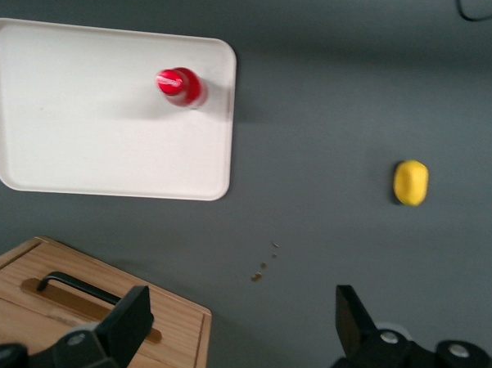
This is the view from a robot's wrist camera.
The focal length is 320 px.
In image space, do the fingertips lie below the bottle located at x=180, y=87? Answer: yes
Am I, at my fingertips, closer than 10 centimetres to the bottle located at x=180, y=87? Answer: no
